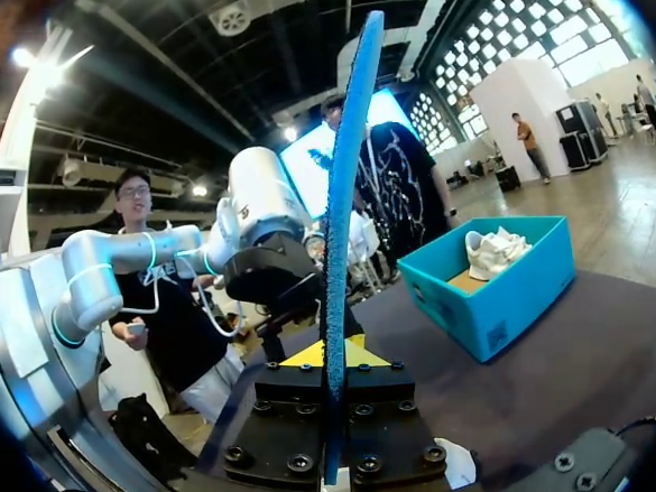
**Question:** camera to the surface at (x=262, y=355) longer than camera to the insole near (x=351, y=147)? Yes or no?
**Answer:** Yes

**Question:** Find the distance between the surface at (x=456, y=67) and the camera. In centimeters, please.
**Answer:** 441.4 centimeters or so.

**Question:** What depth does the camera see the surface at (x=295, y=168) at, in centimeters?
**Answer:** Estimated at 182.7 centimeters.

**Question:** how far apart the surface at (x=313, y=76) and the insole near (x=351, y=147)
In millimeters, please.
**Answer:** 6272 millimeters or so.

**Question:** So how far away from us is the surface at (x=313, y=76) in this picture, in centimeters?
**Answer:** Estimated at 474.5 centimeters.

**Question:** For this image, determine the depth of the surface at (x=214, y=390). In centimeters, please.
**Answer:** 80.2 centimeters, roughly.

